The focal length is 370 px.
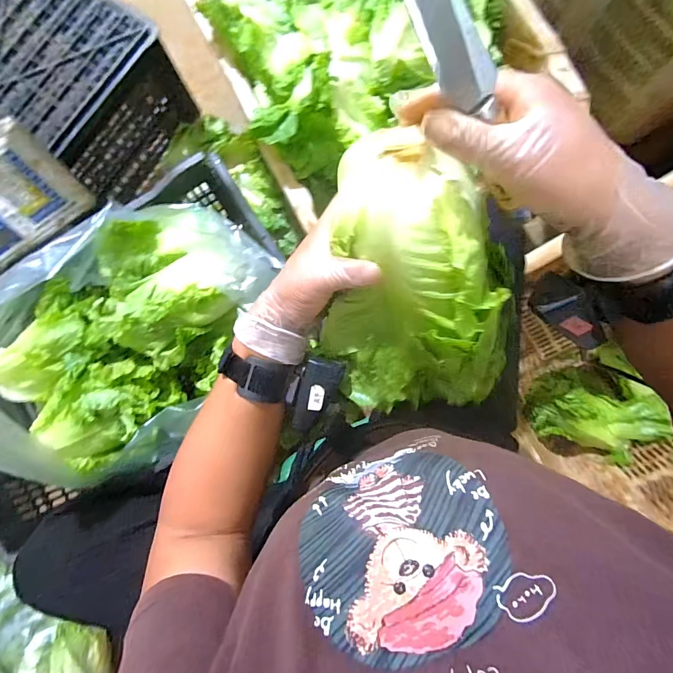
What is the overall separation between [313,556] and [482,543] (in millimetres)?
102

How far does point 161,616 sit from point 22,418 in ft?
2.018

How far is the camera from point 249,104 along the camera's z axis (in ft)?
1.919

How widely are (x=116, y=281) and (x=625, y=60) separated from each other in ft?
2.919

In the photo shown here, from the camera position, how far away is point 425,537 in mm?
236

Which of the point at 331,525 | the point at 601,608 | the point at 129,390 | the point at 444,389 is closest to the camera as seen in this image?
the point at 601,608

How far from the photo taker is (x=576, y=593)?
18.2 centimetres

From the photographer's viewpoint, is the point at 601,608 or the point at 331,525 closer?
the point at 601,608

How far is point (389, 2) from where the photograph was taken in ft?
1.823

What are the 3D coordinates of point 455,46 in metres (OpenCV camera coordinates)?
(0.061, -0.147, 0.190)

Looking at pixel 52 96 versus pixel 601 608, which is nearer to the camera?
pixel 601 608

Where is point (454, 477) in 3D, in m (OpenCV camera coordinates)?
(0.077, 0.092, 0.245)

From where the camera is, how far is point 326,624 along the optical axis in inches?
7.99

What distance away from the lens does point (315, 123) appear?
0.511 m

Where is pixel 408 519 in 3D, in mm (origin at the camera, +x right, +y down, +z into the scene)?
(48, 121, 248)

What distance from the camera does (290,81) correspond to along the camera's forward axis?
23.62 inches

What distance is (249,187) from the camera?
907 mm

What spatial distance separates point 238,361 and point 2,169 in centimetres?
55.4

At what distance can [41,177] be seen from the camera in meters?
0.575

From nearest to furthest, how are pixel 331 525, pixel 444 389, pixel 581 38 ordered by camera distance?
pixel 331 525 < pixel 444 389 < pixel 581 38

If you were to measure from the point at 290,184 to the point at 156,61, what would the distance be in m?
0.521

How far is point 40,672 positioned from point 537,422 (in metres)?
1.057

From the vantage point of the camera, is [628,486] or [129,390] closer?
[129,390]
